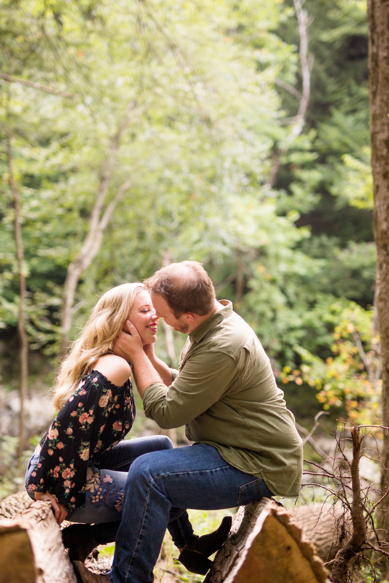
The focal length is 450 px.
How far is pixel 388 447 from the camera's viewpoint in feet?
10.0

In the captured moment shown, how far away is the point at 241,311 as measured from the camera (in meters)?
10.4

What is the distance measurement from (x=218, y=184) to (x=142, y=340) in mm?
6644

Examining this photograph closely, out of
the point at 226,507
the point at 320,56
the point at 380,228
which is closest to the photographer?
the point at 226,507

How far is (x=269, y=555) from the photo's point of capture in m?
1.65

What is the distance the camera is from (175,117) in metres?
8.23

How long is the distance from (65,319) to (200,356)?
636cm

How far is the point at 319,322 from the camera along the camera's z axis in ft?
34.4

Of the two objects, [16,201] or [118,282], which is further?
[118,282]

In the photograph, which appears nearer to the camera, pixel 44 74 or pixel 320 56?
pixel 44 74

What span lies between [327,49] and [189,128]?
740cm

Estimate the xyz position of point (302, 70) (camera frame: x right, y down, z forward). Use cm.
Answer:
(308, -633, 1281)

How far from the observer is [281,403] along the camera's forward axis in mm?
2047

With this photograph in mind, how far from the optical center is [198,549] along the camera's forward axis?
6.90 feet

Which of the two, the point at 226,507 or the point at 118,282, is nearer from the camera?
the point at 226,507

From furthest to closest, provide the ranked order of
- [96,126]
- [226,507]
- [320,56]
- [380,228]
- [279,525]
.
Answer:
1. [320,56]
2. [96,126]
3. [380,228]
4. [226,507]
5. [279,525]

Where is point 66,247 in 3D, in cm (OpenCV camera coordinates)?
(-255, -88, 898)

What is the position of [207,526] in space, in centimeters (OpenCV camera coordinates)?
(11, 210, 413)

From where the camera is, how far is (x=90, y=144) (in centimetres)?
799

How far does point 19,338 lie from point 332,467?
9539 mm

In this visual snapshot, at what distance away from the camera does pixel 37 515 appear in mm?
1766

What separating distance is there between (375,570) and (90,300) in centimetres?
654

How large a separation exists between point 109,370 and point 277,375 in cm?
684
